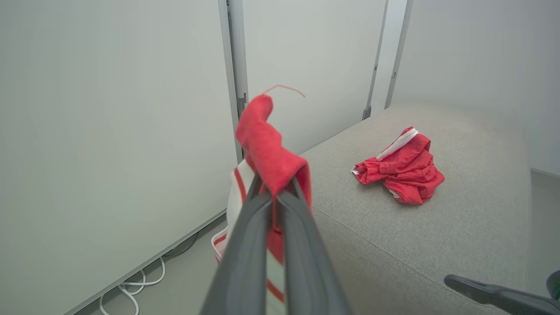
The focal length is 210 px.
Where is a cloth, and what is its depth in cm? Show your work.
Position in the image: (403, 166)
Edge pixels: (386, 149), (424, 201)
Span in pixels = √((424 - 386)² + (201 - 149)²) = 64 px
True span ≈ 13.1 cm
Distance = focal length · true span / span in pixels = 210 · 13.1 / 64 = 43.0 cm
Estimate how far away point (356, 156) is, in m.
0.599
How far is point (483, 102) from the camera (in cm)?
108.4
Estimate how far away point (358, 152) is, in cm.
62.0
